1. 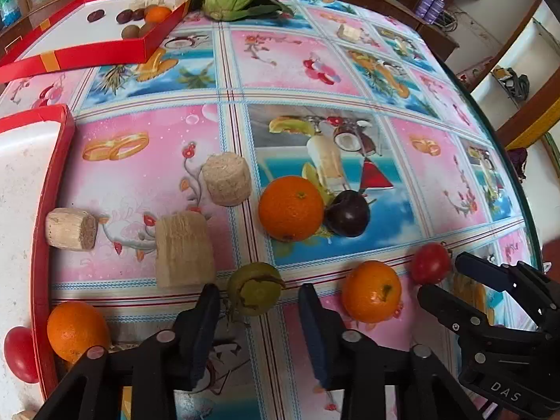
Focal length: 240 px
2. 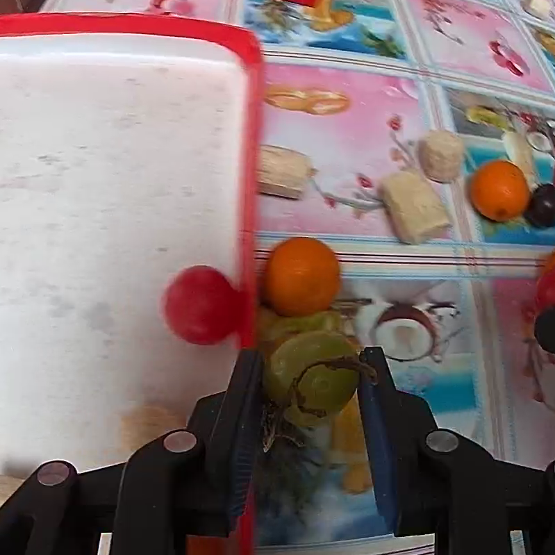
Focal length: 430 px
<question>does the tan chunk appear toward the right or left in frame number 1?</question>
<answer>left</answer>
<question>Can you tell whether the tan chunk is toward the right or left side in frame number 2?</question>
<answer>right</answer>
